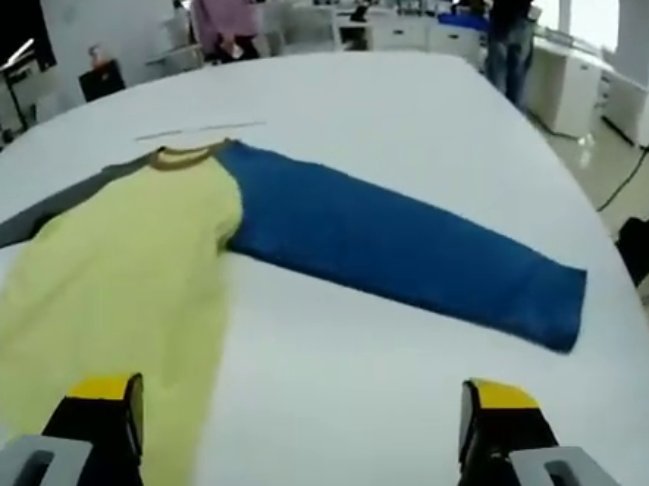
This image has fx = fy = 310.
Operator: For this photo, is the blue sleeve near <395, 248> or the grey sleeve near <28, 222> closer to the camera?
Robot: the blue sleeve
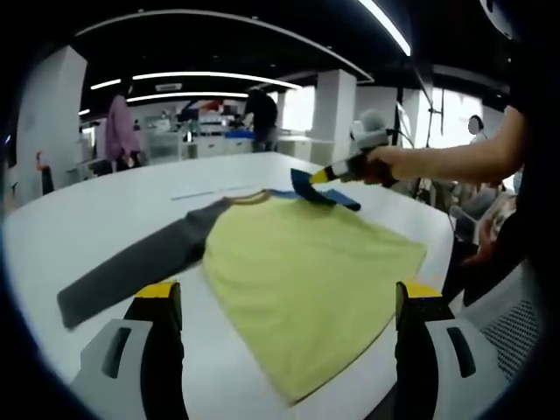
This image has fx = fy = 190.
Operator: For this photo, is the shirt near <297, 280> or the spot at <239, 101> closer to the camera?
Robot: the shirt near <297, 280>
